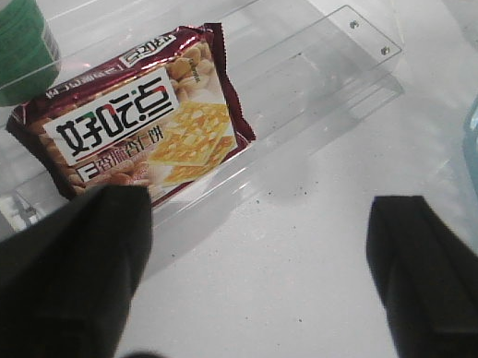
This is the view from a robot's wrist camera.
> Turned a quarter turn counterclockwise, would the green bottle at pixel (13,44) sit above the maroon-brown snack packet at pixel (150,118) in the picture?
no
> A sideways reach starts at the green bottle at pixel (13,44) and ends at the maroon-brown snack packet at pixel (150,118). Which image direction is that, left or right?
right
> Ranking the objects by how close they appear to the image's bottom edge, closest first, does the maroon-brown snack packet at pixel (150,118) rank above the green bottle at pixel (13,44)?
yes
